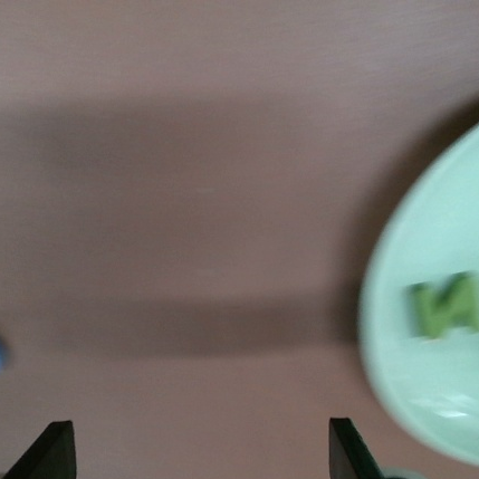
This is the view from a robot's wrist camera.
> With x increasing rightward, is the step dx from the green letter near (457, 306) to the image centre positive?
no
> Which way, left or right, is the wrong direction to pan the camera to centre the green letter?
left
